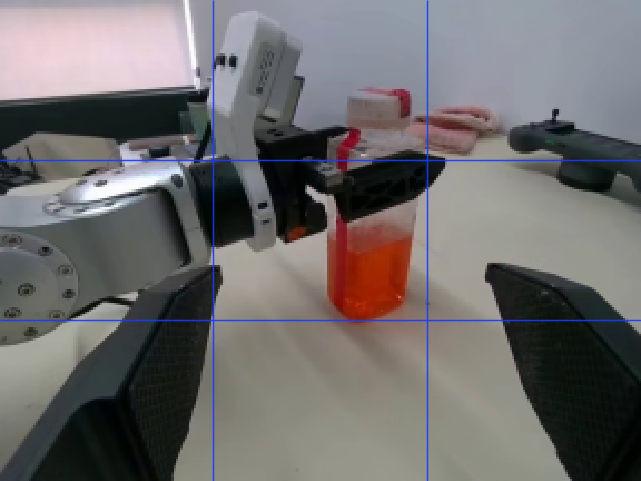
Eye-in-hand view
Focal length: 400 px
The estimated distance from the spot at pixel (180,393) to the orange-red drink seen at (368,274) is 20.6 cm.
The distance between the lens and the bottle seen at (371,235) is 25.4 cm.
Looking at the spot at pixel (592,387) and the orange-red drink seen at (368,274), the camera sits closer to the spot at pixel (592,387).
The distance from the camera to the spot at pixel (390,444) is 20.7 cm.
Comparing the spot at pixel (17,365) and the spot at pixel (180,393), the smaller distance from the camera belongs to the spot at pixel (180,393).
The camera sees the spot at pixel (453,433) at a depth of 21.2 cm.
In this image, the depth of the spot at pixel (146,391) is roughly 6.3 cm.
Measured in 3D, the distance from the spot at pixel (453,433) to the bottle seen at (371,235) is 12.1 cm.
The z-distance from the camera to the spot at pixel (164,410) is 6.8 cm.
